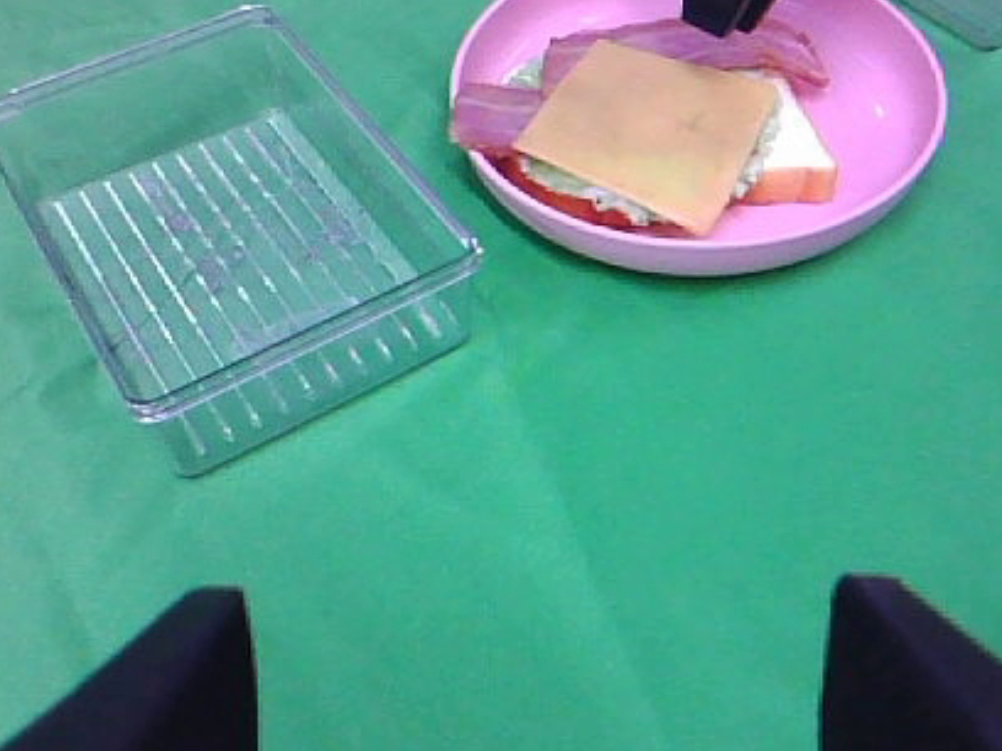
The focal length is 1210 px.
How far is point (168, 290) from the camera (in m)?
0.492
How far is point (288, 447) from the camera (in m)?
0.439
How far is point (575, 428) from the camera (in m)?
0.442
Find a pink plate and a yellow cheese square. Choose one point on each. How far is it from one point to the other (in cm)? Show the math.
Pink plate: at (877, 114), depth ≈ 53.8 cm
Yellow cheese square: at (661, 131), depth ≈ 49.7 cm
Difference across the image ≈ 10.1 cm
Depth difference = 53.8 − 49.7 = 4.1 cm
Distance = √(difference across the image² + depth difference²) = √(10.1² + 4.1²) = 10.9 cm
